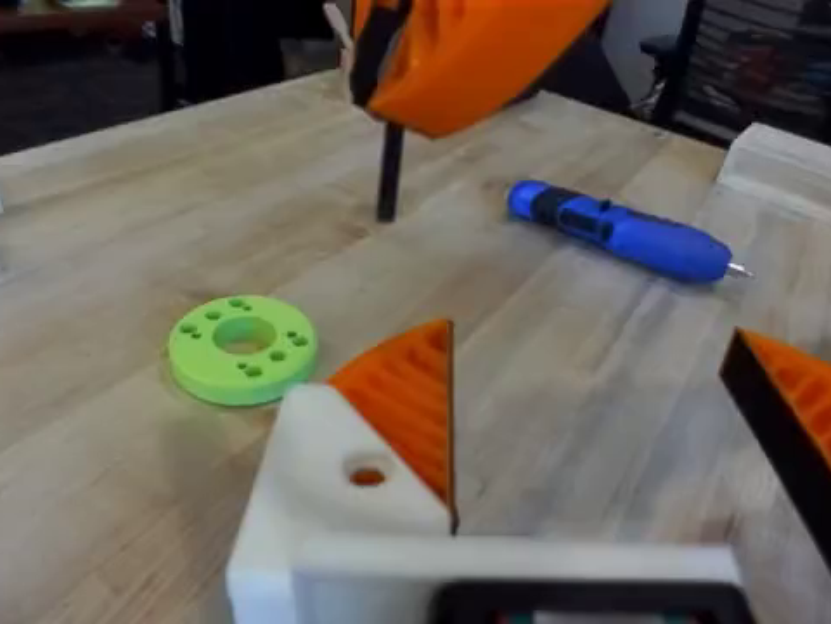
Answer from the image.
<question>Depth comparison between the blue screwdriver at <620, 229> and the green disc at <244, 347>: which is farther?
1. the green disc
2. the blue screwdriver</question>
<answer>2</answer>
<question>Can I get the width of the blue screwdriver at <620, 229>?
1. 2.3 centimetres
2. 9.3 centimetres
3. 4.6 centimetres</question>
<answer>3</answer>
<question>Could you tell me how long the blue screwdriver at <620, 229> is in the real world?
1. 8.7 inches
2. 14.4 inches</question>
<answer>1</answer>
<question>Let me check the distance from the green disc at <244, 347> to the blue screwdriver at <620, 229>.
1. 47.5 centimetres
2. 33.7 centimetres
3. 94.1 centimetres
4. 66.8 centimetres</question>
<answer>2</answer>
